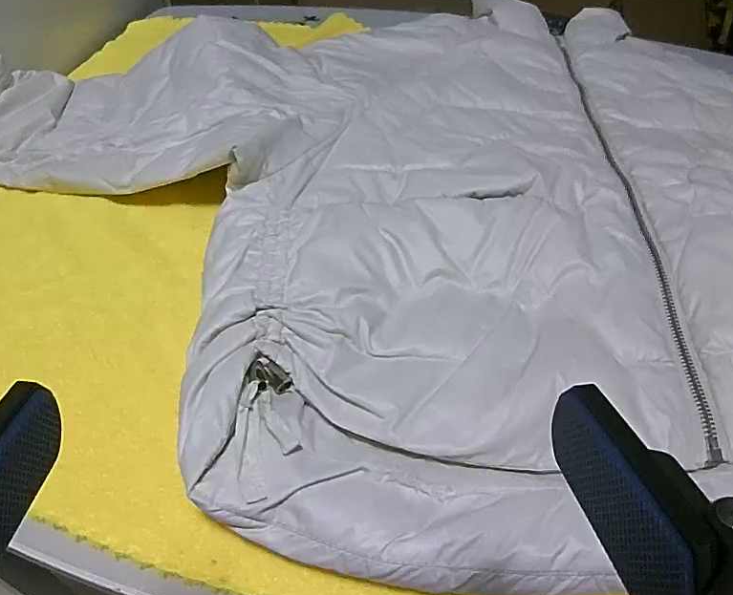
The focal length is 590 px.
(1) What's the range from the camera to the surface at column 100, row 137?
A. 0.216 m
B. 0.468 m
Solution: B
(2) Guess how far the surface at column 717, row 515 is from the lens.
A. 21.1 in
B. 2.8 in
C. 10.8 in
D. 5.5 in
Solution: B
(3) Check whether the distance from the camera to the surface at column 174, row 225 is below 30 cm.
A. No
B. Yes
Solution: A
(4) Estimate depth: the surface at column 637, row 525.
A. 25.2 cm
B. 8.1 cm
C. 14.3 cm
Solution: B
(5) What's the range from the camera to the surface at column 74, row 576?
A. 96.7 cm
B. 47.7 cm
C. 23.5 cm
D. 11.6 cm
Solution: C
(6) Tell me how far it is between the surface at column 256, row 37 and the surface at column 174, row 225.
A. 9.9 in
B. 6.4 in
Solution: A
